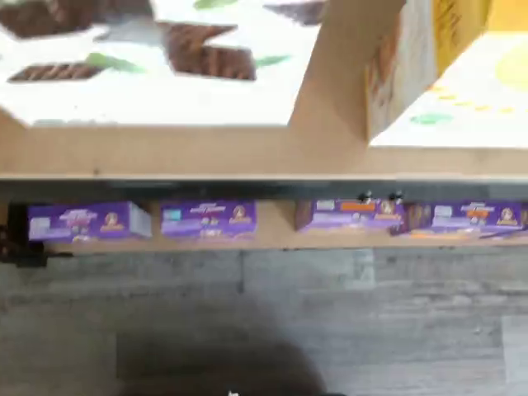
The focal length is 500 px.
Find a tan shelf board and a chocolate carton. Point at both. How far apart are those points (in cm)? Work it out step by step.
Tan shelf board: pixel (275, 234), depth: about 92.3 cm
Chocolate carton: pixel (195, 219), depth: about 71.4 cm
Gap across the image: about 12.3 cm
Depth gap = 92.3 - 71.4 = 20.9 cm
Straight-line distance = sqrt(gap across the image^2 + depth gap^2) = sqrt(12.3^2 + 20.9^2) = 24.3 cm
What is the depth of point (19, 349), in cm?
93.8
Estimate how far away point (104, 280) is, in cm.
96.3
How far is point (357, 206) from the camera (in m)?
0.731
